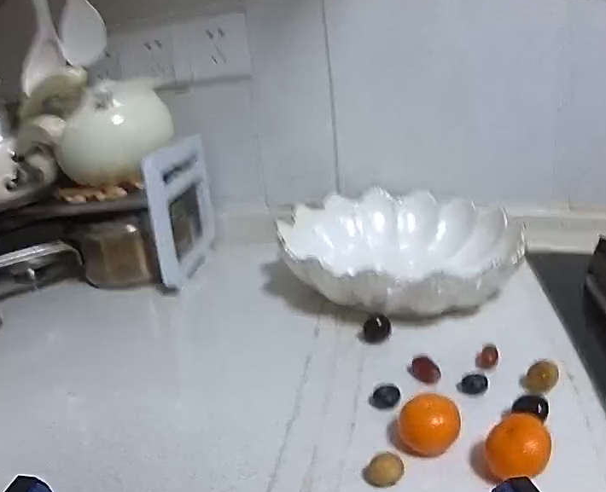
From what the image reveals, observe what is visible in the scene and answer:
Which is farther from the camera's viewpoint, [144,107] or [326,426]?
[144,107]

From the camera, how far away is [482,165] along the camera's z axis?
27.74 inches

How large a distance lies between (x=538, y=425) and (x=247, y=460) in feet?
0.670

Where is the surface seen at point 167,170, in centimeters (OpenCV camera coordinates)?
(-15.7, -9.2, 60.2)

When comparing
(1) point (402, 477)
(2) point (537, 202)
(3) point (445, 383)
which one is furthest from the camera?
(2) point (537, 202)

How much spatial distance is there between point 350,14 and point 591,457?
0.590m

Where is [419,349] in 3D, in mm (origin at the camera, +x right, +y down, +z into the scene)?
(109, 94, 473)

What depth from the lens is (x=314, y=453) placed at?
35.1 cm

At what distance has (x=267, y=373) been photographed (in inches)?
17.77

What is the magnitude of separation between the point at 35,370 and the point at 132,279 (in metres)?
0.197

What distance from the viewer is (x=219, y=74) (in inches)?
27.96

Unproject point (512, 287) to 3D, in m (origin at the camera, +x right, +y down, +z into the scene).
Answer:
(0.246, 0.042, 0.580)

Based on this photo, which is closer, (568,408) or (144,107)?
(568,408)

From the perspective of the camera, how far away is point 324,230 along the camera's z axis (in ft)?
2.193

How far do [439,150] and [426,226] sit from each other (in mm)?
111

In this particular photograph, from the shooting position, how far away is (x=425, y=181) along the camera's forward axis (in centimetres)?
72.8

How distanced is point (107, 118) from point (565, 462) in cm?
59.0

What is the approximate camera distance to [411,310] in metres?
0.497

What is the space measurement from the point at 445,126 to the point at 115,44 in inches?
19.10

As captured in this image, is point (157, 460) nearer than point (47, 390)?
Yes

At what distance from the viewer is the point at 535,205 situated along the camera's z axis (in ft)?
2.329

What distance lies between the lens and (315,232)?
0.655 meters

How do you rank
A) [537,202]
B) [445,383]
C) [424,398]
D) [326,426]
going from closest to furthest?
[424,398] → [326,426] → [445,383] → [537,202]
